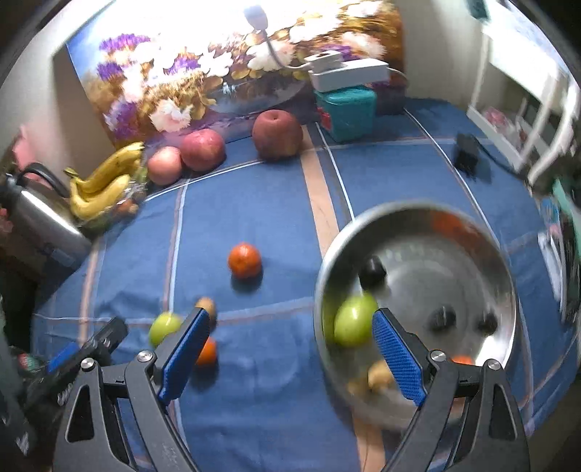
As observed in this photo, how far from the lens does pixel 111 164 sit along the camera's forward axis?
280mm

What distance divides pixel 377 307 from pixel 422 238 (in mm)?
108

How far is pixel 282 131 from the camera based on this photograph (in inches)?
11.11

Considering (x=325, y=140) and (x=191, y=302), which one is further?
(x=325, y=140)

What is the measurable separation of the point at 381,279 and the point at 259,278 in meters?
0.13

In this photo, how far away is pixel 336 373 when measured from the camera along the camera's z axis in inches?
6.36

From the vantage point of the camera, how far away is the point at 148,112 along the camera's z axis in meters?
0.29

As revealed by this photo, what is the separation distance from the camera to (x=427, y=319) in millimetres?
193

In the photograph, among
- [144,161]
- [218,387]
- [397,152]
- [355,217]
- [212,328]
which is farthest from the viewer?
[144,161]

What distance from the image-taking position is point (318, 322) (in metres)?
0.18

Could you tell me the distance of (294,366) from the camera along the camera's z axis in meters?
0.20

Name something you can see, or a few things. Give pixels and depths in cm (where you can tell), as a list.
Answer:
- metal bowl (505, 261)
- green fruit (352, 320): 17.6 cm

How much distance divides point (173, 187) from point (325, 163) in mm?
261

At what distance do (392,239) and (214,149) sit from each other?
292 millimetres

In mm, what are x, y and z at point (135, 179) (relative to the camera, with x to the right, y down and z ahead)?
(-267, -122, 308)

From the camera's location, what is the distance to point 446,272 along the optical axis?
0.685 ft

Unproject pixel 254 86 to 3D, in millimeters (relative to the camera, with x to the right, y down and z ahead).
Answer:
(-59, -273, 299)

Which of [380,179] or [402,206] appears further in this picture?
[380,179]
